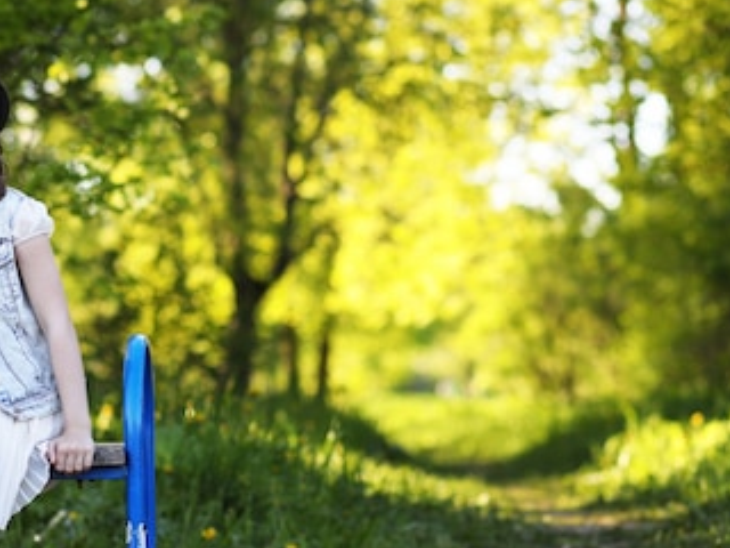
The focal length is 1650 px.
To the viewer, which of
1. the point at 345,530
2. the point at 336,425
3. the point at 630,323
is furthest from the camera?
the point at 630,323

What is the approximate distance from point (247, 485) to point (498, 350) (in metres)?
18.6

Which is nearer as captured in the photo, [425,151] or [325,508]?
[325,508]

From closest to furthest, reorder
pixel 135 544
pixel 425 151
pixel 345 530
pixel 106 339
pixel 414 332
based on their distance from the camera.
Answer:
pixel 135 544
pixel 345 530
pixel 106 339
pixel 425 151
pixel 414 332

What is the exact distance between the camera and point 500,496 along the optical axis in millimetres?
11908

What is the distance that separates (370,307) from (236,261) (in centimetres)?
646

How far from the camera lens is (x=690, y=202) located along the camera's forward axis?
14.1 metres

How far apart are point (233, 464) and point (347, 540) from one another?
77 cm

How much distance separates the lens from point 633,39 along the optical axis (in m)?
17.2

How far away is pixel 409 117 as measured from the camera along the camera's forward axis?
59.9ft

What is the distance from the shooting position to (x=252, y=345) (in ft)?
49.3

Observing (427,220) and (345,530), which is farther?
(427,220)

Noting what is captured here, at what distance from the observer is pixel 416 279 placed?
22.9 m

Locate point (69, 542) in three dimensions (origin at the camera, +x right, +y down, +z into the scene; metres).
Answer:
(-1.21, 1.10, 6.70)

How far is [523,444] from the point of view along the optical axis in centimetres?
1789

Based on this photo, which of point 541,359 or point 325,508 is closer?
point 325,508

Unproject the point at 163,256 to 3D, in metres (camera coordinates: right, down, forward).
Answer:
(-1.67, -0.14, 13.60)

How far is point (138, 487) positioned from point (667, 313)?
12.3 meters

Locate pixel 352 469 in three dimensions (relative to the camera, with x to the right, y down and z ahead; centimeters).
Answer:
(-7, 106, 898)

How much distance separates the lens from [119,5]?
12426 millimetres

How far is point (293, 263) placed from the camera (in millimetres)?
17513

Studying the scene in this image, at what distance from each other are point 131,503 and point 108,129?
15.0 ft

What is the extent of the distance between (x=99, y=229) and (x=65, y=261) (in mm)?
4402
